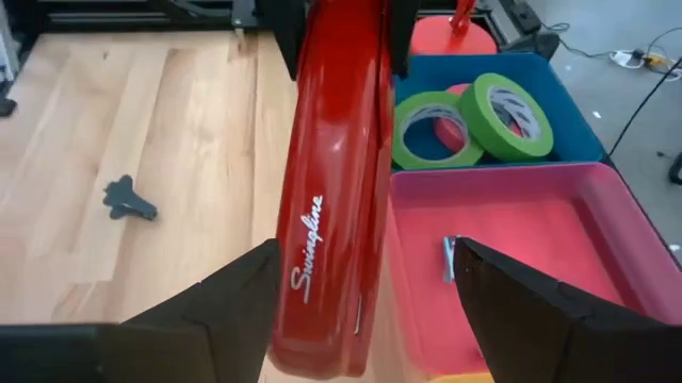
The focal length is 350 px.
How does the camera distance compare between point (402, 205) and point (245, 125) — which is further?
point (245, 125)

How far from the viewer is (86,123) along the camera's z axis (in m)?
0.446

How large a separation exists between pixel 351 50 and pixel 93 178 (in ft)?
1.313

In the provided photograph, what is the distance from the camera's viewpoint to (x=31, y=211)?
378 millimetres

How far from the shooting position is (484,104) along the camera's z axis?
1.266 feet

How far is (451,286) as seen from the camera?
14.14 inches

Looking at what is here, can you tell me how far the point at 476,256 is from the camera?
3.59 inches

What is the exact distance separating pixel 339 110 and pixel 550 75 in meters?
0.434

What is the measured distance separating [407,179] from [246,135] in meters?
0.222

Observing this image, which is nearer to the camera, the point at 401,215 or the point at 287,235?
the point at 287,235

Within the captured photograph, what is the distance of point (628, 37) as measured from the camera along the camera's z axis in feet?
6.951

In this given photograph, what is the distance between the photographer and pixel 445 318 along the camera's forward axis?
34.2 centimetres

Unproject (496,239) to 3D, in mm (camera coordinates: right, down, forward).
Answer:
(178, 52, 389)

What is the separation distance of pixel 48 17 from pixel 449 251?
67.7 cm

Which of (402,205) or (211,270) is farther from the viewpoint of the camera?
(402,205)

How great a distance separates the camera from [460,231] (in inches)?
15.44

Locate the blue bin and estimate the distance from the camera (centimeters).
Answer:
(564, 117), 42.4 centimeters

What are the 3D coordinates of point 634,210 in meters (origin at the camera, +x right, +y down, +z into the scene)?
(0.300, 0.016, 0.346)
